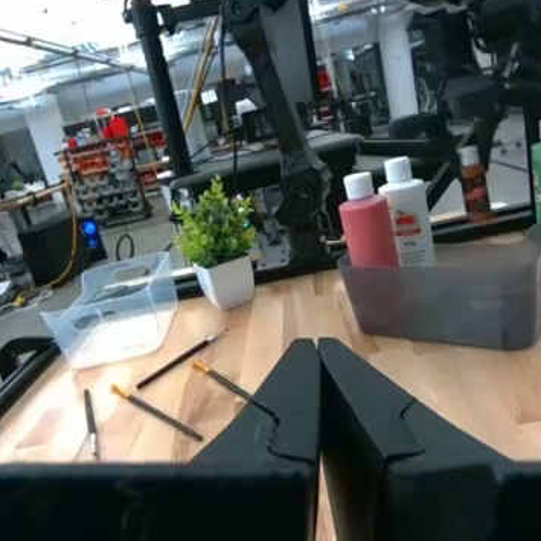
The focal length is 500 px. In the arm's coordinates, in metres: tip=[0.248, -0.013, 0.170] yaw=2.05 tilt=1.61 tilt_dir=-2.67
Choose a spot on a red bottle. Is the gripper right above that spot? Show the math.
Red bottle: at (366, 220)
Where the gripper would land: below the image
Offset right in the image ≈ 0.072 m
Offset up in the image ≈ 0.395 m
Image right, in the arm's axes = (cos(yaw), sin(yaw)) = (cos(2.05), sin(2.05)) = (-0.461, 0.887)
Image up, in the arm's axes = (-sin(yaw), cos(yaw)) = (-0.887, -0.461)
Move = offset right × image right + offset up × image up = 0.072 × (-0.461, 0.887) + 0.395 × (-0.887, -0.461) = (-0.384, -0.118) m
Target = tip + move = (0.248, -0.013) + (-0.384, -0.118) = (-0.136, -0.131) m
Length of the move = √((-0.384)² + (-0.118)²) = 0.402 m
Lined up (within 0.02 m)? 0.402 ≥ 0.02, so no
